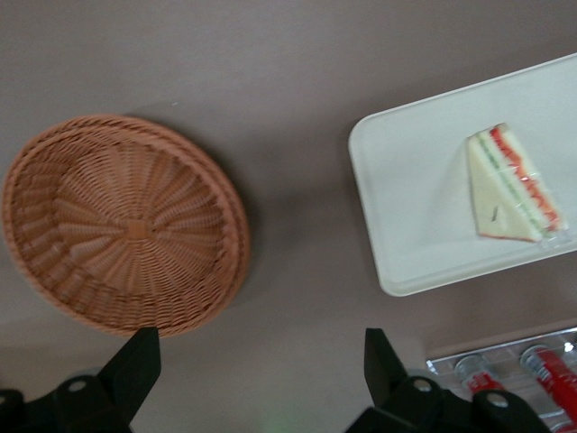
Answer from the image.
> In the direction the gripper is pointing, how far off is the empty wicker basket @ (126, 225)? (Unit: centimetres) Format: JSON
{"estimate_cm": 29.9}
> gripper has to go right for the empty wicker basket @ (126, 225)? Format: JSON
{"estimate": false}
